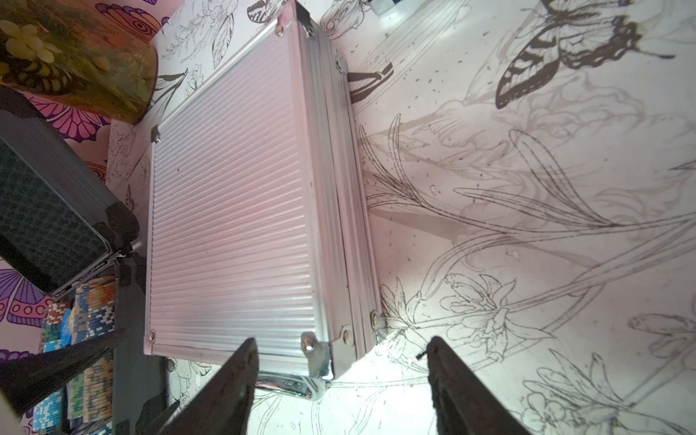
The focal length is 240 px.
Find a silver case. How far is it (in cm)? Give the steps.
Location: (262, 266)
Endpoints: (259, 387), (274, 20)
Apparent size = √((274 − 259)² + (387 − 20)²) = 367 px
True size ≈ 22.5 cm
Depth = focal length × true size / apparent size = 240 × 22.5 / 367 = 14.7 cm
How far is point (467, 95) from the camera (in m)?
0.153
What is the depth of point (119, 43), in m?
0.408
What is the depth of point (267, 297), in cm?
14.8
